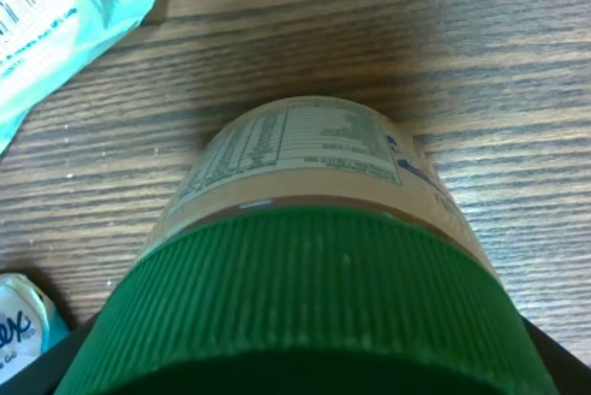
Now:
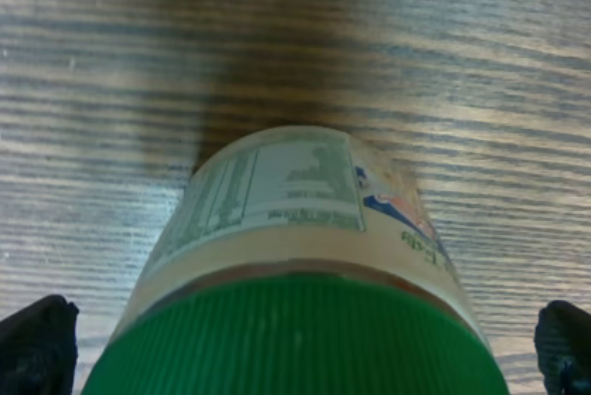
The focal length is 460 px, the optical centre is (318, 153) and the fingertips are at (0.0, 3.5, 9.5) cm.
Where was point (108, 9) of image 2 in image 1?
[175, 98]
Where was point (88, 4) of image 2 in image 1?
[159, 99]
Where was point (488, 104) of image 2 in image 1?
[544, 104]
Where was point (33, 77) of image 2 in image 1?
[128, 168]
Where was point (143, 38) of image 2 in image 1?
[209, 116]
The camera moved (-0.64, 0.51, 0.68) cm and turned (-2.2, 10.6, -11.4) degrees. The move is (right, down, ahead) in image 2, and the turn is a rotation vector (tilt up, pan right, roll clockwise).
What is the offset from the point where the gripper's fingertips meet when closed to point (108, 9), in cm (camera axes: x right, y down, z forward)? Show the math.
Match in image 1: (175, 98)
Lens distortion: small
Corrected for the turn = (175, 98) rotated by (2.2, -10.6, 11.4) degrees = (91, 37)
Parallax in y = 37 - 9 = 28 px
Pixels from centre = 37 - 153 = -116 px
Depth = (focal length * move down - pixels from centre * move ahead) / parallax = (460 * 0.51 - (-116) * 0.68) / 28 = (234.6 - (-78.88)) / 28 = 313.48 / 28 = 11.2 cm
Right of the camera = (x - centre x) * depth / focal length = (108 - 318) * 11.2 / 460 = -5.1 cm
Down from the camera = (y - centre y) * depth / focal length = (9 - 153) * 11.2 / 460 = -3.5 cm
Offset = (right, down, depth) - fingertips = (-5.1, -3.5, 11.2) - (0.0, 3.5, 9.5) = (-5.1, -7.0, 1.7) cm
Would the fingertips close on that exact spot? no
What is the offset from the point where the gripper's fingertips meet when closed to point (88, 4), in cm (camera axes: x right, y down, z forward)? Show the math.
Match in image 1: (159, 99)
Lens distortion: small
Corrected for the turn = (159, 99) rotated by (2.2, -10.6, 11.4) degrees = (73, 33)
Parallax in y = 33 - 4 = 29 px
Pixels from centre = 33 - 153 = -120 px
Depth = (focal length * move down - pixels from centre * move ahead) / parallax = (460 * 0.51 - (-120) * 0.68) / 29 = (234.6 - (-81.6)) / 29 = 316.2 / 29 = 10.9 cm
Right of the camera = (x - centre x) * depth / focal length = (88 - 318) * 10.9 / 460 = -5.5 cm
Down from the camera = (y - centre y) * depth / focal length = (4 - 153) * 10.9 / 460 = -3.5 cm
Offset = (right, down, depth) - fingertips = (-5.5, -3.5, 10.9) - (0.0, 3.5, 9.5) = (-5.5, -7.0, 1.4) cm
Would the fingertips close on that exact spot? no
